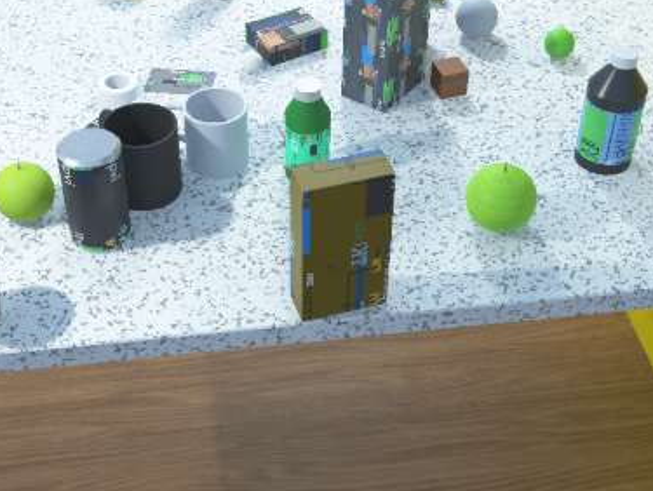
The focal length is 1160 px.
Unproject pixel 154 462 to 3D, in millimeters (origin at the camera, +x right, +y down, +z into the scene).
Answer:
(-285, 358, 1910)

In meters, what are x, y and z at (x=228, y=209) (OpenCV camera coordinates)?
(-0.109, -0.040, 1.292)

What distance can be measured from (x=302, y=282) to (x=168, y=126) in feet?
0.935

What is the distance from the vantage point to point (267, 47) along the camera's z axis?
4.918 feet

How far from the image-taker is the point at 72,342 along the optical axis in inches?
44.81

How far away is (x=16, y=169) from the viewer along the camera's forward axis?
123.9 centimetres

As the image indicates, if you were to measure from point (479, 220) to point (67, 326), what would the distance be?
17.59 inches

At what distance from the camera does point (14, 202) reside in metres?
1.229

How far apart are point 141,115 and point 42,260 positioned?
0.201m

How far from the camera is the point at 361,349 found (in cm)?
210.8

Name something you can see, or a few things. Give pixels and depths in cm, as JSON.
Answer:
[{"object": "bottle", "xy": [307, 126], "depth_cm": 127.1}, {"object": "ball", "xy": [476, 16], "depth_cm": 152.6}, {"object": "can", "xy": [94, 188], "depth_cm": 117.4}]

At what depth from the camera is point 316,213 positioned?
1.073 meters

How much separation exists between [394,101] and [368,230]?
37.4 centimetres

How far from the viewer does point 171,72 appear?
1.493m

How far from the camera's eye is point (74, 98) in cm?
144.7
